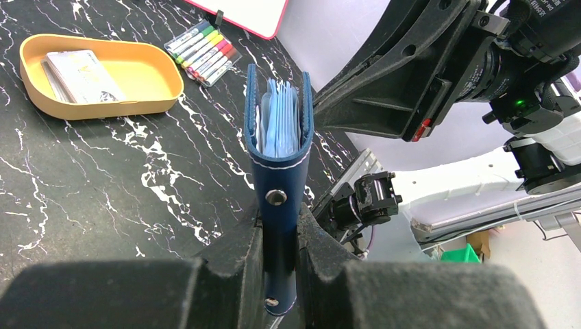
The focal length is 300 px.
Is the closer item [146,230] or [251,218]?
[251,218]

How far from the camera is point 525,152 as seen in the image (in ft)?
1.51

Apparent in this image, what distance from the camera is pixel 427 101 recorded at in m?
0.21

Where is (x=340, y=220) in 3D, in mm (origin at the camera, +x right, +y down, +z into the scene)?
(109, 105, 590)

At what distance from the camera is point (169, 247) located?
0.39m

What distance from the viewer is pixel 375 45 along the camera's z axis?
0.20 metres

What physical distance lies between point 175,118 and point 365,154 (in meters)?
0.53

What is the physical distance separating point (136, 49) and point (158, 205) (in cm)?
24.0

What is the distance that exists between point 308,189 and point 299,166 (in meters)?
0.53

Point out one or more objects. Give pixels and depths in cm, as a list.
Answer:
- credit cards (79, 75): 37.6 cm
- navy card holder (279, 130): 10.0 cm
- orange tray (103, 110): 37.5 cm

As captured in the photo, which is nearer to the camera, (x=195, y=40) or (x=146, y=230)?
(x=146, y=230)

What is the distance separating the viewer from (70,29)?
1.389 ft

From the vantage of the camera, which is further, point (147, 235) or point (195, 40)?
point (195, 40)

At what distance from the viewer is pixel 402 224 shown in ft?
2.67

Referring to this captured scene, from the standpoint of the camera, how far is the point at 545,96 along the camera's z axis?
0.848 ft

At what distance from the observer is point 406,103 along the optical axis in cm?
21.6

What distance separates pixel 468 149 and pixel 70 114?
2.573ft

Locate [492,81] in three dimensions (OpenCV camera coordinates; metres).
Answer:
(0.170, -0.070, 0.240)
